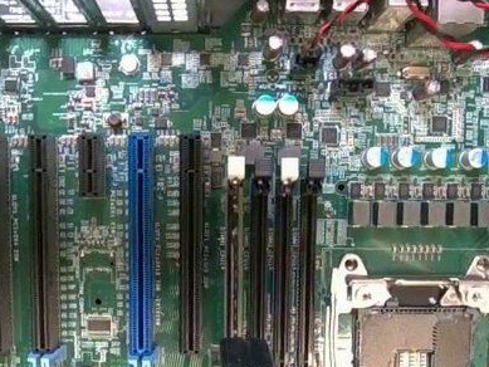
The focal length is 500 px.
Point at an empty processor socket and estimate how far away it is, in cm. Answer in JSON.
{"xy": [414, 358], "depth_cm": 21.1}
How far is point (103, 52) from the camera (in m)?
0.20
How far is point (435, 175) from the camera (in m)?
0.21
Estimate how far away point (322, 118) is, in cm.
20.6
